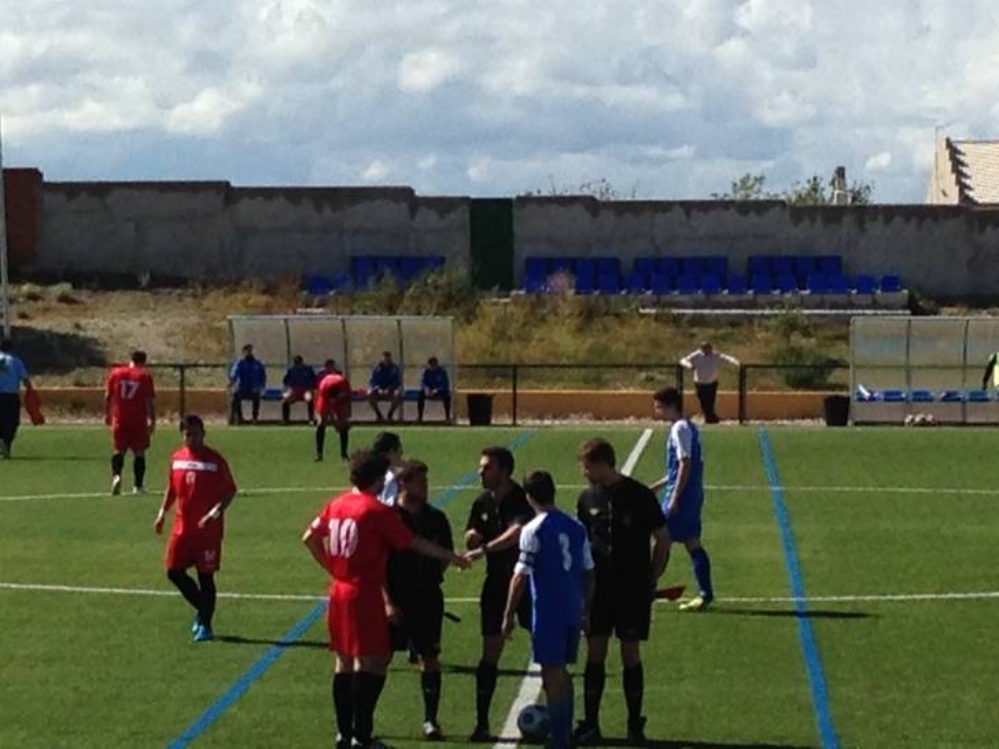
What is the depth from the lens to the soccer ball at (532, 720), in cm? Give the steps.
Edge pixels: (533, 703), (533, 741)
Actual span across the line of sight ≈ 22.0 cm
Span in pixels = 741 - 703 = 38 px
Focal length ≈ 2240 px
Distance = focal length · actual span / span in pixels = 2240 · 22.0 / 38 = 1296.8 cm
